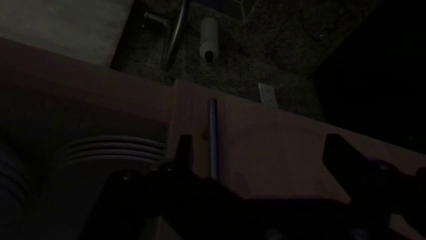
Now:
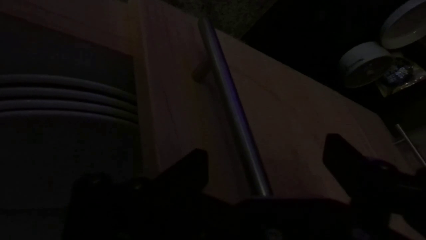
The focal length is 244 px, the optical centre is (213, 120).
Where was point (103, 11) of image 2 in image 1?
[155, 97]
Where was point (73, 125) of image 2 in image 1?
[132, 165]
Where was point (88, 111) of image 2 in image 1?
[140, 157]
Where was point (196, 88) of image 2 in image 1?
[205, 144]
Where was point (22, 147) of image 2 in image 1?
[108, 175]
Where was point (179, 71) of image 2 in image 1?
[195, 133]
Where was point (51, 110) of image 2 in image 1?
[122, 156]
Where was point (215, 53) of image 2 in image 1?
[213, 123]
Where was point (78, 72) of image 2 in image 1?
[138, 133]
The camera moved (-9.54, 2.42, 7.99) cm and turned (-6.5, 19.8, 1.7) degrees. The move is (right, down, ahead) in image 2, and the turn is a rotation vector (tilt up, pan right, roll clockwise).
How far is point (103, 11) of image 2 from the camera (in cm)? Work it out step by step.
Same point in image 1: (155, 97)
Lens distortion: small
With the camera's turn undone = (155, 97) rotated by (6.5, -19.8, -1.7) degrees = (50, 66)
Parallax in y = 66 - 11 = 55 px
Pixels from centre = 66 - 120 = -54 px
Depth = (focal length * move down - pixels from centre * move ahead) / parallax = (244 * 2.42 - (-54) * 7.99) / 55 = (590.48 - (-431.46)) / 55 = 1021.94 / 55 = 18.6 cm
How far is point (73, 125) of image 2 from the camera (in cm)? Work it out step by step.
Same point in image 1: (132, 165)
Lens distortion: small
With the camera's turn undone = (132, 165) rotated by (6.5, -19.8, -1.7) degrees = (25, 147)
Parallax in x = 25 - 73 = -48 px
Pixels from centre = 25 - 213 = -188 px
Depth = (focal length * move right - pixels from centre * move ahead) / parallax = (244 * (-9.54) - (-188) * 7.99) / (-48) = (-2327.76 - (-1502.12)) / (-48) = -825.64 / (-48) = 17.2 cm
